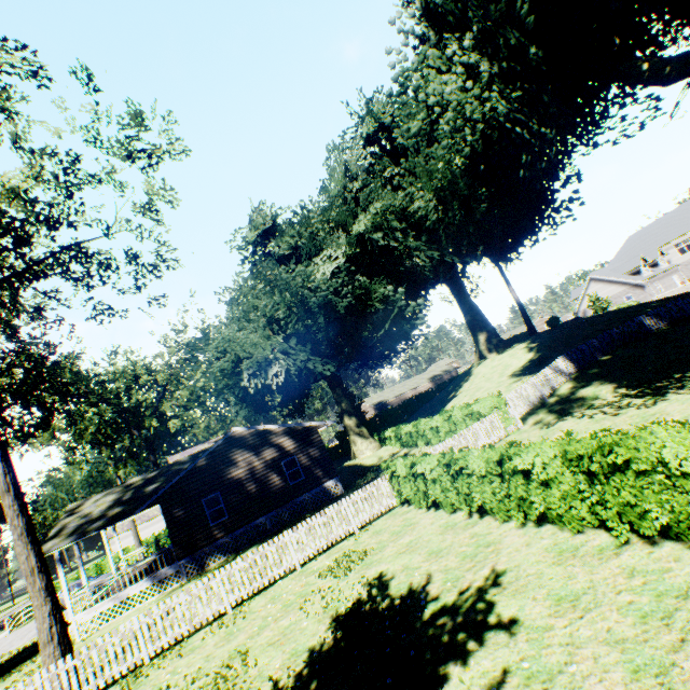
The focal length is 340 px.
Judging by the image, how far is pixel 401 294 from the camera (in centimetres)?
2689

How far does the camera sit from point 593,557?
624 cm

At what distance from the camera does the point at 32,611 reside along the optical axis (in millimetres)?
33031

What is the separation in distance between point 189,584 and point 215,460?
629 cm

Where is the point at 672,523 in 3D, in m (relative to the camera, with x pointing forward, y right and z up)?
(5.39, 5.11, -2.79)

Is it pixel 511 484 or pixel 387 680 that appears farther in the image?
pixel 511 484

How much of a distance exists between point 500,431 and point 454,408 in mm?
3492

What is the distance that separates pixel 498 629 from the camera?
5637 millimetres

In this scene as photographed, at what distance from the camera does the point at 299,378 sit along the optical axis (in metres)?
35.4

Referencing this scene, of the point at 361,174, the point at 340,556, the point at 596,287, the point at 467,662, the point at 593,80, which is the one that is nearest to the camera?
the point at 467,662

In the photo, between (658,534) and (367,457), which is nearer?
(658,534)

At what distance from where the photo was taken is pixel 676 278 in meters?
50.4

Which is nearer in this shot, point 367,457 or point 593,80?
point 593,80

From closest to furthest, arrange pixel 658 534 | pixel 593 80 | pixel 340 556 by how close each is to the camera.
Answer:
pixel 658 534 → pixel 340 556 → pixel 593 80

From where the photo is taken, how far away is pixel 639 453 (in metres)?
5.59

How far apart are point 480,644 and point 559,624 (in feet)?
4.08

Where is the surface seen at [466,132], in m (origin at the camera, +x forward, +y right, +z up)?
(13.47, 4.74, 8.31)

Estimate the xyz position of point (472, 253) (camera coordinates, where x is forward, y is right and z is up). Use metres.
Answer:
(35.44, 13.12, 9.36)

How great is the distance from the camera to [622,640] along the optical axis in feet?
14.8

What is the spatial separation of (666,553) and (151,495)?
75.1ft

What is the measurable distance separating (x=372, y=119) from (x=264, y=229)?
48.0ft

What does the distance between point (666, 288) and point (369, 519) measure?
2276 inches

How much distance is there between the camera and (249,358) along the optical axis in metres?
28.2
